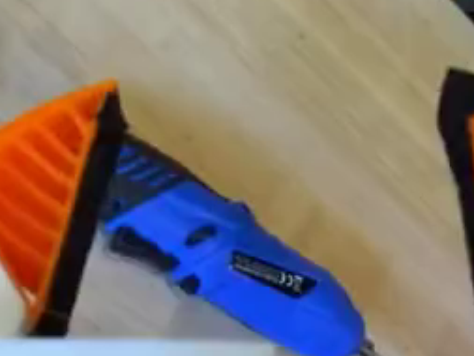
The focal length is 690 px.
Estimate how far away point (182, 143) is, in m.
0.393
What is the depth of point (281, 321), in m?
0.352
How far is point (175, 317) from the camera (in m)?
0.358
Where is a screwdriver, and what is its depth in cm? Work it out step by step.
Location: (182, 229)
Opposite edges: (219, 306), (267, 232)
Size in the image = √((267 - 219)² + (306 - 232)²) = 88 px
Physical size ≈ 4.4 cm
Depth = focal length × physical size / size in the image = 690 × 4.4 / 88 = 34.5 cm
